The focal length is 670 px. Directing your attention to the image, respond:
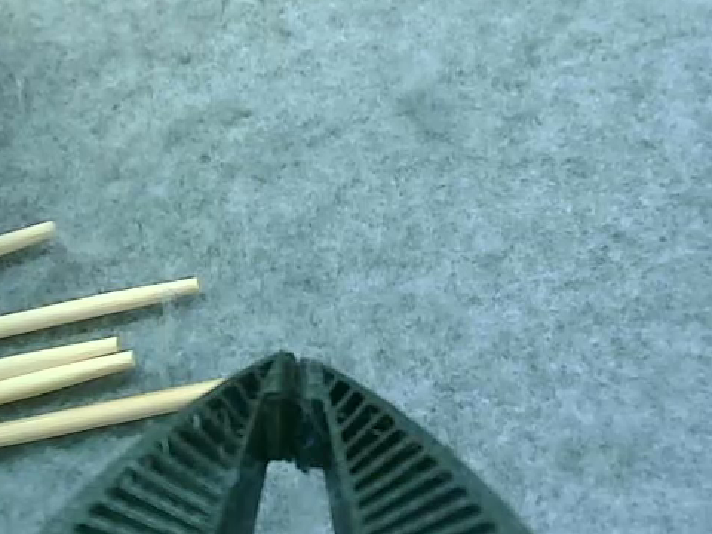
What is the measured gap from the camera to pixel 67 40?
0.211m

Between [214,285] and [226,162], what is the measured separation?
38 mm

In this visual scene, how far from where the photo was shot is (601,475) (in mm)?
157

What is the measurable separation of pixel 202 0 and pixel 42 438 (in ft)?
0.467

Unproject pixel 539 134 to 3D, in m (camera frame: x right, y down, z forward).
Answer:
(0.053, -0.038, 0.194)

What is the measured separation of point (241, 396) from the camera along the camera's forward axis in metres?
0.115

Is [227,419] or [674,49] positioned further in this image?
[674,49]

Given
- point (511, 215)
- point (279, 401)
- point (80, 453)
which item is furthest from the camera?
point (511, 215)

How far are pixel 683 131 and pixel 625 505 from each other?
105mm

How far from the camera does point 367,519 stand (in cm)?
8.8

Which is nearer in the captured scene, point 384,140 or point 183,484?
point 183,484

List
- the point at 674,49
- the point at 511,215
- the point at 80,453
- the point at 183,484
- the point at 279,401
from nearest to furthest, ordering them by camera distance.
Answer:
the point at 183,484 → the point at 279,401 → the point at 80,453 → the point at 511,215 → the point at 674,49

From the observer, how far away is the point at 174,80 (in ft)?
0.669

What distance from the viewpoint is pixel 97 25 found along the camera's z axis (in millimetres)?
213

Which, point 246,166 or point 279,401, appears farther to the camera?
point 246,166

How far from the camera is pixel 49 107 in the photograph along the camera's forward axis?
0.201m

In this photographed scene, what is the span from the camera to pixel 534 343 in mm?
170

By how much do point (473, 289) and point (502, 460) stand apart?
4.3 centimetres

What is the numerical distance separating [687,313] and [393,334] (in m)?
0.074

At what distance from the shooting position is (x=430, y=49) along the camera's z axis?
20.7 centimetres

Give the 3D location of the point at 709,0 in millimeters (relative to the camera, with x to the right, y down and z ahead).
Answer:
(111, -84, 211)

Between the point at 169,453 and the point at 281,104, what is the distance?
128mm

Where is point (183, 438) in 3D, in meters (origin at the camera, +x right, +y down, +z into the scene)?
(-0.026, 0.026, 0.101)
